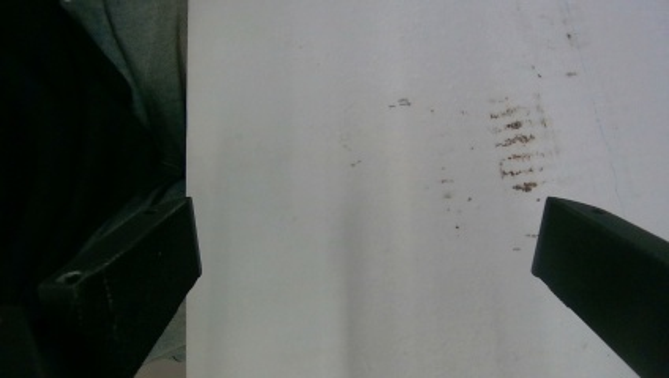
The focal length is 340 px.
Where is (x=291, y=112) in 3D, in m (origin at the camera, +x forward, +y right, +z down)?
(0.252, -0.031, -0.056)

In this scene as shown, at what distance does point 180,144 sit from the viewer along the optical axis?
0.385 metres

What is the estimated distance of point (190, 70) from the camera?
0.261 metres

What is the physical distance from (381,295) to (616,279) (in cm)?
16.4

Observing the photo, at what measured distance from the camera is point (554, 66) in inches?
9.94

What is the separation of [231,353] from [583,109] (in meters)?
0.296

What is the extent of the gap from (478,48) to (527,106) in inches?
2.24

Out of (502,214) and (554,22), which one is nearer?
(502,214)

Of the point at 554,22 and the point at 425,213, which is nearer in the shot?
the point at 425,213

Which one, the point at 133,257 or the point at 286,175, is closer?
the point at 133,257

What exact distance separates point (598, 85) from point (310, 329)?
0.269 meters

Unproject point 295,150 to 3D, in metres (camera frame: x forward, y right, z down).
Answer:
(0.246, -0.027, -0.027)

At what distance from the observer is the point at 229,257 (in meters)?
0.232

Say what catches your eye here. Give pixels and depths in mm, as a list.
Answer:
- bare white sheet [332,237]: 233 mm

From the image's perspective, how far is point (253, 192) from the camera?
24.1 cm

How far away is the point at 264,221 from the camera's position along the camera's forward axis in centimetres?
23.6

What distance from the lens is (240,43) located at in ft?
0.866

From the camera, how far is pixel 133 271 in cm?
6.9
